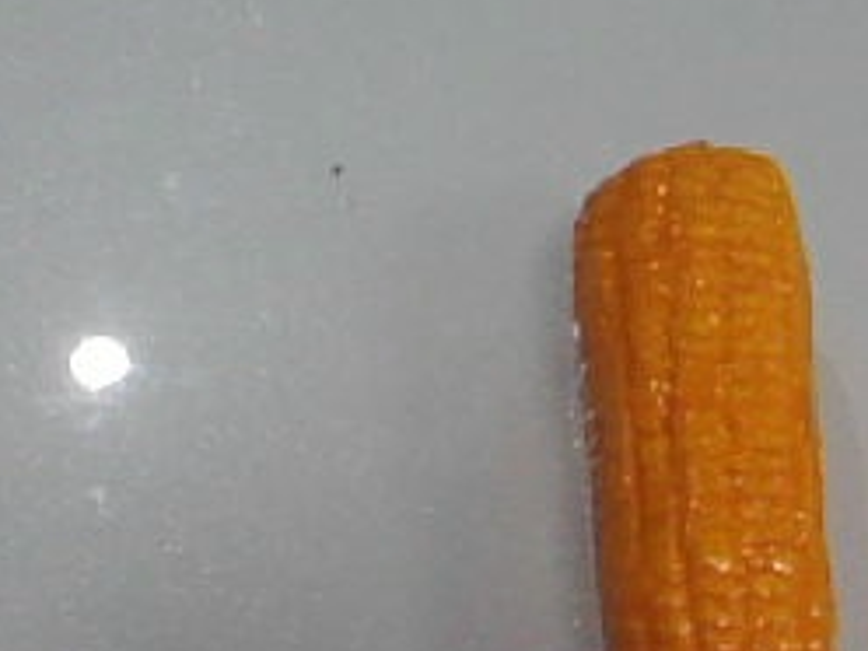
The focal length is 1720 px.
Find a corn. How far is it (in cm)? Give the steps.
Location: (687, 243)
Opposite edges: (598, 527), (821, 509)
Size in pixels = √((821 - 598)² + (527 - 509)²) = 224 px
Actual size ≈ 3.8 cm
Distance = focal length · actual size / size in pixels = 1720 · 3.8 / 224 = 29.2 cm
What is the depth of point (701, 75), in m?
0.376
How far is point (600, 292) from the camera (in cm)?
31.2
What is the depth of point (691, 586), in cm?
28.2
